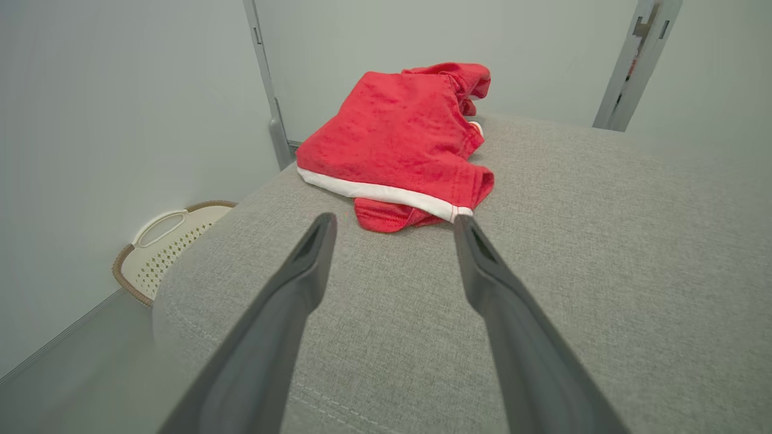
Input: Hey, how wide's the red garment? Tell me briefly.
Output: Approximately 8.2 in.
